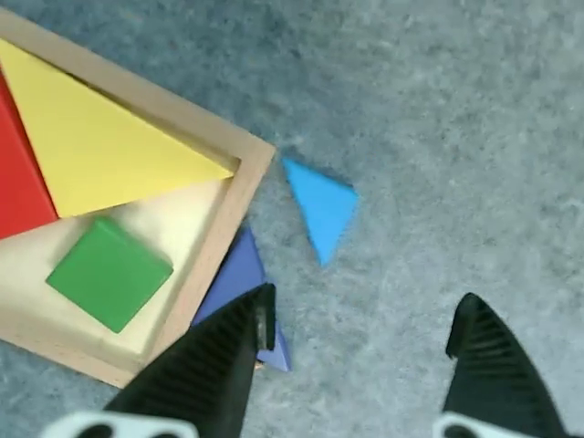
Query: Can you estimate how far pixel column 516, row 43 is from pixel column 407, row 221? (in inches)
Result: 3.2
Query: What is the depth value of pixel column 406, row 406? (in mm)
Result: 191
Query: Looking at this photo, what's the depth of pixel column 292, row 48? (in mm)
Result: 159
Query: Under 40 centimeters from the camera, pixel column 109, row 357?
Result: yep
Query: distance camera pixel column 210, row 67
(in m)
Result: 0.159
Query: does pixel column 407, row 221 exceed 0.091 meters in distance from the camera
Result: yep
